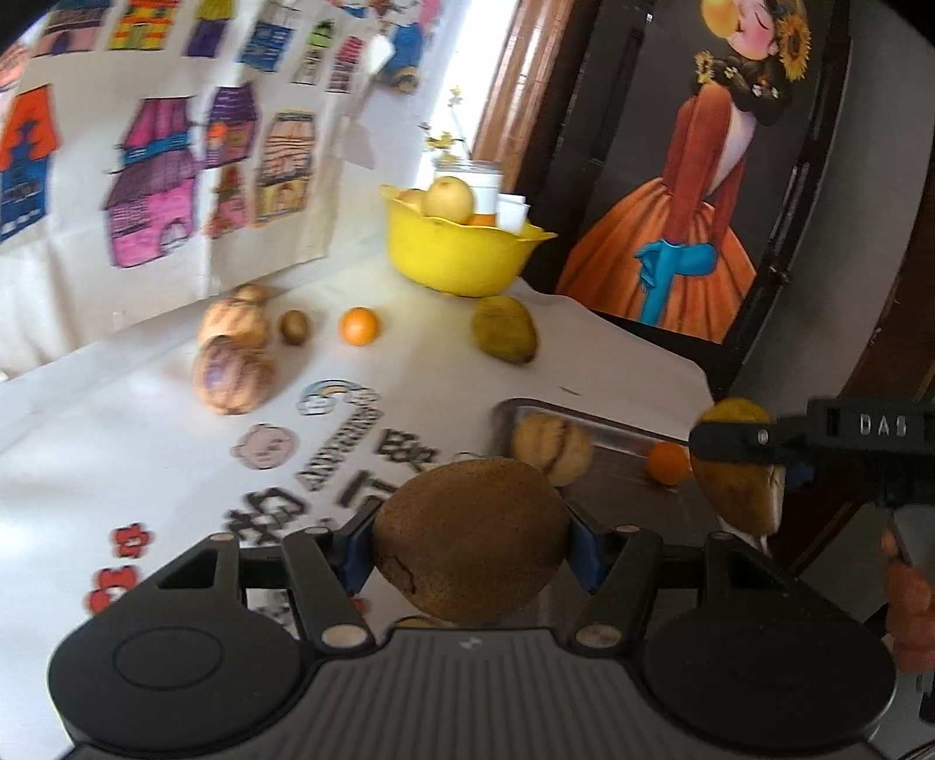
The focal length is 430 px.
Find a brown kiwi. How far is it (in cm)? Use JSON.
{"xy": [471, 534], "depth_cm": 11.2}
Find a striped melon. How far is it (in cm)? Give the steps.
Pixel: (553, 447)
Edge pixels: (517, 421), (587, 470)
Apparent span = √((587 − 517)² + (470 − 421)²) = 85 px
Physical span ≈ 5.2 cm
Depth = focal length × physical span / apparent span = 430 × 5.2 / 85 = 26.3 cm
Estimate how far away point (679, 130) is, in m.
0.695
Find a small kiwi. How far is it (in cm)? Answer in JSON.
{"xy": [294, 326], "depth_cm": 31.3}
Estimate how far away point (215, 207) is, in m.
0.248
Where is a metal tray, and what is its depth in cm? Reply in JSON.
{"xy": [616, 429], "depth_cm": 32.0}
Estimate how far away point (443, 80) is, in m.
0.468
